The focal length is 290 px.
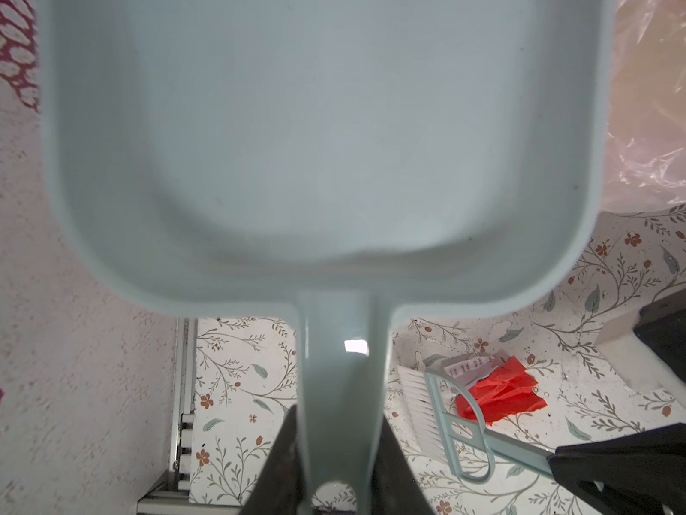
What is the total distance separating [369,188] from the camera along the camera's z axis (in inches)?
2.82

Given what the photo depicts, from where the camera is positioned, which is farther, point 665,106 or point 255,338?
point 255,338

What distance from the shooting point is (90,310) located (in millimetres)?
330

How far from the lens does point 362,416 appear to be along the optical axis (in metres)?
0.071

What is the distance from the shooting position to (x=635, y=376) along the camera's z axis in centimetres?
15.2

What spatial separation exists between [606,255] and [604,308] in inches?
2.34

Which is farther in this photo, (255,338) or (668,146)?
(255,338)

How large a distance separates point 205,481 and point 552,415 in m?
0.426

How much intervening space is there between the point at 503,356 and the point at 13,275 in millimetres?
517

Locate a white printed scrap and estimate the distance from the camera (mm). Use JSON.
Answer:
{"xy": [468, 368], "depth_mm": 349}

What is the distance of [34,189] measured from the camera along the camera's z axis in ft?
0.926

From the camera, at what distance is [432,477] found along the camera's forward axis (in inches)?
13.20

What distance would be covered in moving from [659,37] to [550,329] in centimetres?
29.6

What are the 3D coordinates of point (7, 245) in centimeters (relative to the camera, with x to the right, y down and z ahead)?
(-31.2, -1.1, 25.7)

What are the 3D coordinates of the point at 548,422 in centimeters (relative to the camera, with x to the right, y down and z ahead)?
(23.0, 17.2, 32.9)

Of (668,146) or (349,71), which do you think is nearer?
(349,71)

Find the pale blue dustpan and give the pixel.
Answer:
(326,133)

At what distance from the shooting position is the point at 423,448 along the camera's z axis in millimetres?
341

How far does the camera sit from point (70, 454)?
0.979ft

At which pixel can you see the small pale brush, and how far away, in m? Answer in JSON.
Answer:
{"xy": [423, 410], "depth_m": 0.348}
